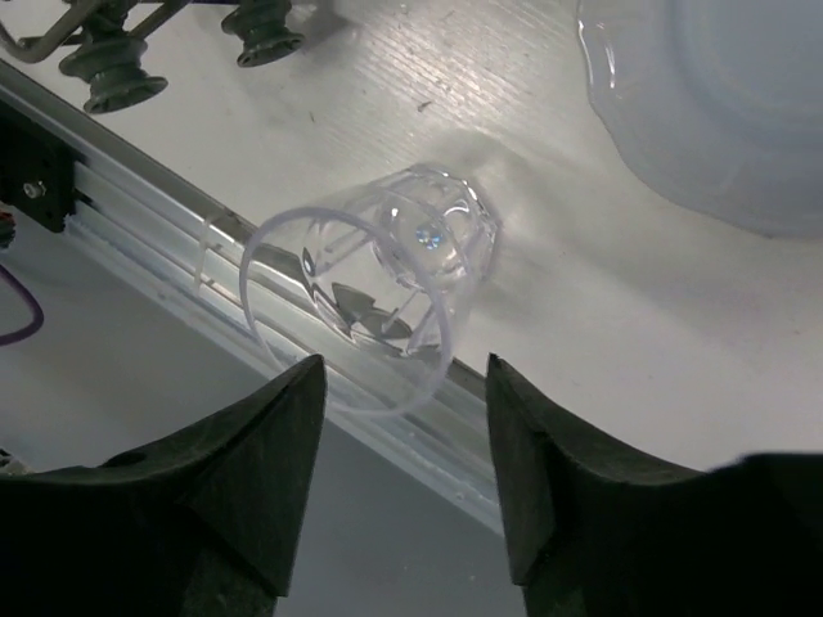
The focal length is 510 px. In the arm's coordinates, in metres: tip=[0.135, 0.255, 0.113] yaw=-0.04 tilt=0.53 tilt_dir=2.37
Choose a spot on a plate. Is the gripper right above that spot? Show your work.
Plate: at (707, 86)
Spot straight below the gripper: (505, 237)
Offset right in the image ≈ 0.068 m
Offset up in the image ≈ 0.069 m
Image right, in the arm's axes = (cos(yaw), sin(yaw)) = (cos(-0.04), sin(-0.04)) = (0.999, -0.040)
Image up, in the arm's axes = (-sin(yaw), cos(yaw)) = (0.040, 0.999)
Move = offset right × image right + offset up × image up = 0.068 × (0.999, -0.040) + 0.069 × (0.040, 0.999) = (0.071, 0.066) m
Target = tip + move = (0.135, 0.255) + (0.071, 0.066) = (0.206, 0.321) m
Length of the move = √(0.071² + 0.066²) = 0.097 m
Lined up (within 0.02 m)? 0.097 ≥ 0.02, so no
